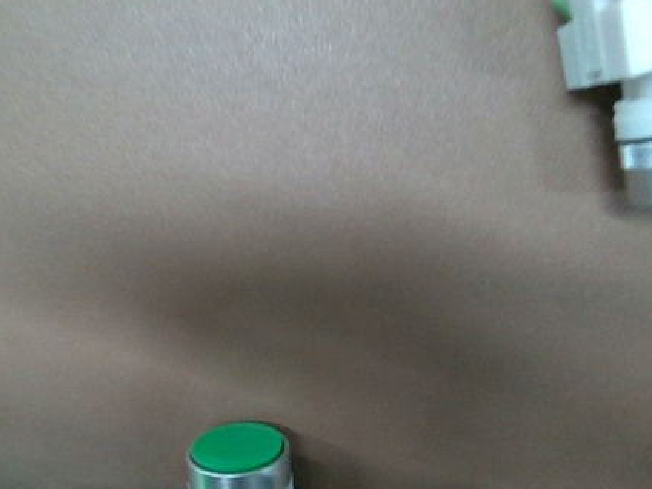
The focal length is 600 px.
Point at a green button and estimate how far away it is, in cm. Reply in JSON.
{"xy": [234, 446], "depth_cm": 15.4}
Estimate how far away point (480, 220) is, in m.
0.148
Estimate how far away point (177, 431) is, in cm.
16.8
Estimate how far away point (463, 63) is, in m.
0.138
